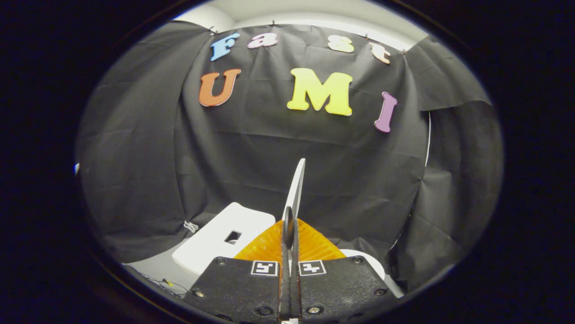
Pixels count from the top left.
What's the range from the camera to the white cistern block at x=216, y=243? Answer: Roughly 27.7 centimetres from the viewpoint.
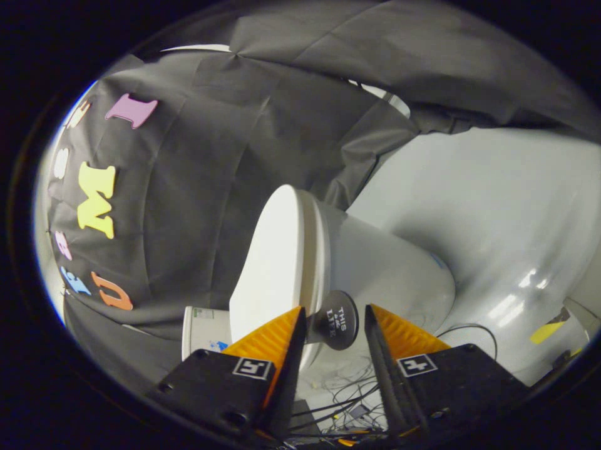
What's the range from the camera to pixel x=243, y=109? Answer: Roughly 70.9 centimetres from the viewpoint.
